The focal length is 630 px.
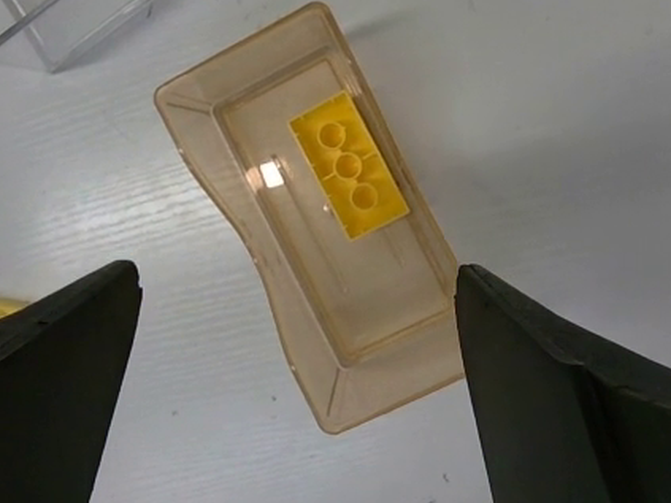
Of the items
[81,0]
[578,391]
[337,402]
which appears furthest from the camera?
[81,0]

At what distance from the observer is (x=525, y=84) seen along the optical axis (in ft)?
0.966

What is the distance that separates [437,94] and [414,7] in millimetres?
44

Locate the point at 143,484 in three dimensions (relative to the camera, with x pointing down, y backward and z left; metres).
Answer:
(0.126, -0.345, 0.104)

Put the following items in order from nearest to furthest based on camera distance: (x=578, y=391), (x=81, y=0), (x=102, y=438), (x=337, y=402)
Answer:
1. (x=578, y=391)
2. (x=102, y=438)
3. (x=337, y=402)
4. (x=81, y=0)

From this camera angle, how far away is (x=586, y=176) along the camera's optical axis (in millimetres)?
299

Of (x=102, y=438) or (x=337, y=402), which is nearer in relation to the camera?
(x=102, y=438)

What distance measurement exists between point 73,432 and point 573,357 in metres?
0.086

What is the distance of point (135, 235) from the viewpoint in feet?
1.062

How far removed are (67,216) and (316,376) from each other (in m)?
0.158

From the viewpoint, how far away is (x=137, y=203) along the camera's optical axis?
1.053 feet

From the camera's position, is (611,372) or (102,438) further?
(102,438)

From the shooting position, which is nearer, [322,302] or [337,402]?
[337,402]

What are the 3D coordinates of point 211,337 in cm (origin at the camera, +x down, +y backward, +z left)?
(4.4, -32.8, 6.5)

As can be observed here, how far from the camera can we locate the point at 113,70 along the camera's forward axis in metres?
0.311

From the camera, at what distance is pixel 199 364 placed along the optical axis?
331mm

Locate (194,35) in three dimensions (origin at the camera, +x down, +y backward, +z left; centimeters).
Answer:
(-10.9, -30.5, 7.2)

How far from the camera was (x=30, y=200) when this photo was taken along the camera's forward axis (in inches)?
12.83

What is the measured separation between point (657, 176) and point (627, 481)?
264mm

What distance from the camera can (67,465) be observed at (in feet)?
0.366

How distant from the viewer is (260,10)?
0.300 metres

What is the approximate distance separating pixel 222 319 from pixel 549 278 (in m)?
0.165

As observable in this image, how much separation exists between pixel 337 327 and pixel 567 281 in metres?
0.115
